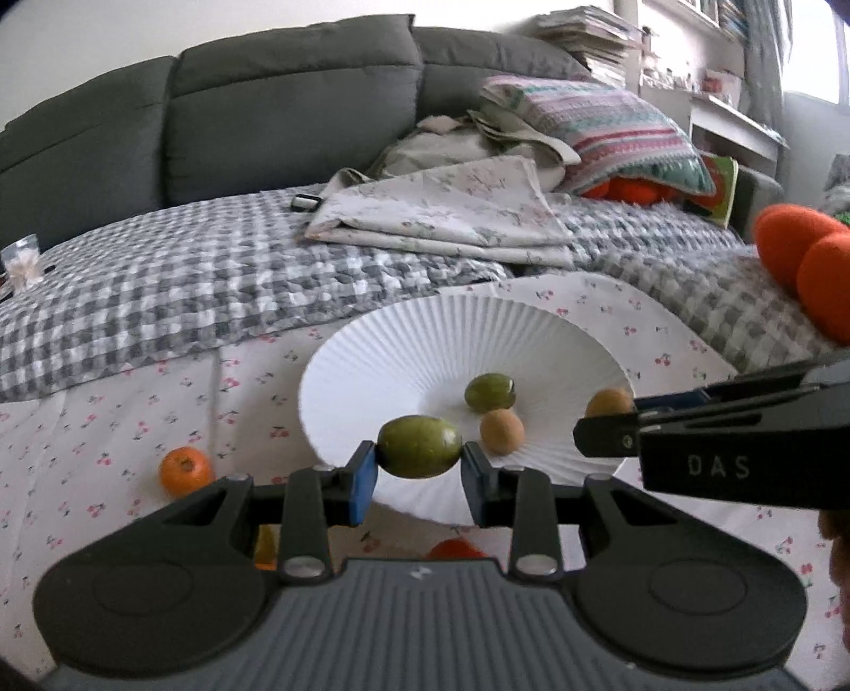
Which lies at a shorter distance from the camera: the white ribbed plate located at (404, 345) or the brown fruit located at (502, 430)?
The brown fruit.
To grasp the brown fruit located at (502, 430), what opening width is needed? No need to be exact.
~1 inch.
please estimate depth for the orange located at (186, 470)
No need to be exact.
~8 inches.
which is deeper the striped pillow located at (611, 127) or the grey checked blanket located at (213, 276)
The striped pillow.
